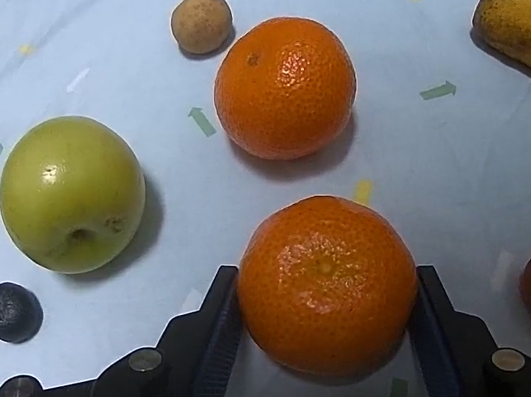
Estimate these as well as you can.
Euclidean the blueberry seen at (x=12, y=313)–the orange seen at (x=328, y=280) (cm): 11.1
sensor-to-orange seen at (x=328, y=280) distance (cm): 9.2
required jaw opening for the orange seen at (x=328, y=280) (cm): 4.0
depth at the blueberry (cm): 11.5
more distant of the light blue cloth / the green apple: light blue cloth
